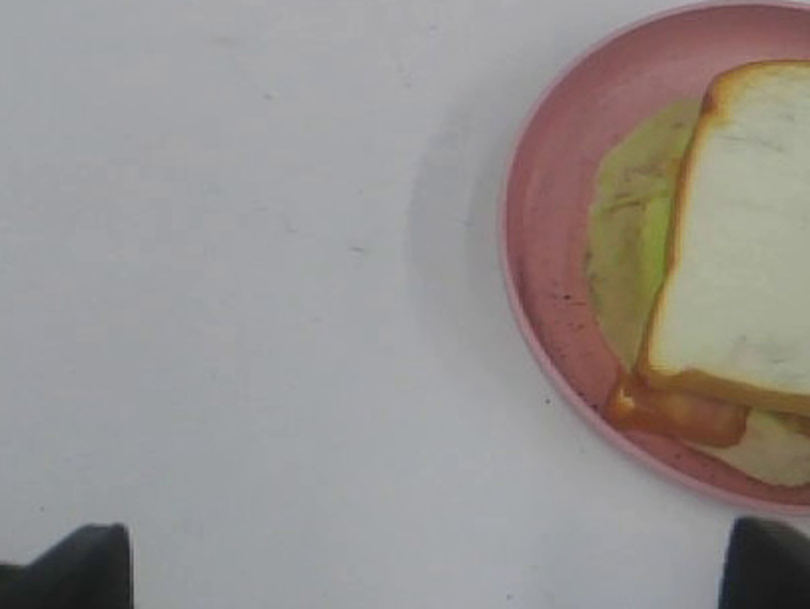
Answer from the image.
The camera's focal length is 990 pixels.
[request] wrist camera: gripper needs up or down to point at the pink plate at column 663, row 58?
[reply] Seen from the hand camera, aiming at the pink plate calls for a shift up.
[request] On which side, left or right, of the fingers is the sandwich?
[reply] To reach the sandwich, the hand has to go right.
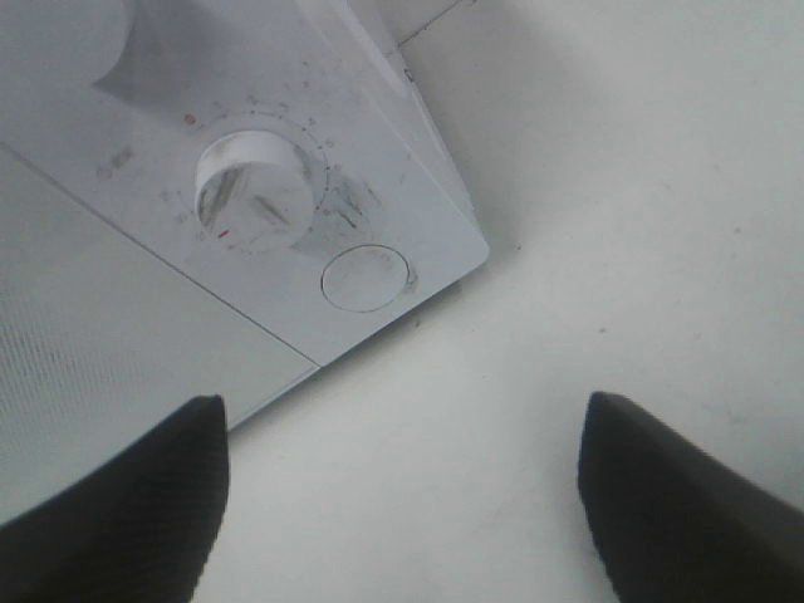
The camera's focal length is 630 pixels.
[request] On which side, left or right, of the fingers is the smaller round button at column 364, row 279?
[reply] To reach the smaller round button at column 364, row 279, the hand has to go left.
